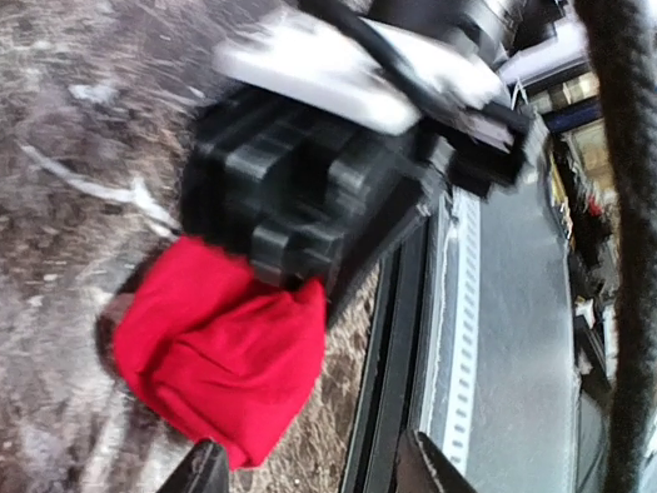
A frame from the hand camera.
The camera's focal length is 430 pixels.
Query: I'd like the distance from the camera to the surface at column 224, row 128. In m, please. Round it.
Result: About 0.06 m
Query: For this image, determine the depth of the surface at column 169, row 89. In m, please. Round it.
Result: About 0.16 m
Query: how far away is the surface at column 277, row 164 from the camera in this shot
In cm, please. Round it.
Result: About 6 cm
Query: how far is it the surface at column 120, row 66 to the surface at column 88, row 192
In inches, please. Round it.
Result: About 2 in
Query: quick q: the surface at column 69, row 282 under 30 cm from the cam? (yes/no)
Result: Yes
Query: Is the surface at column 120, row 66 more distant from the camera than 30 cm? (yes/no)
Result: No
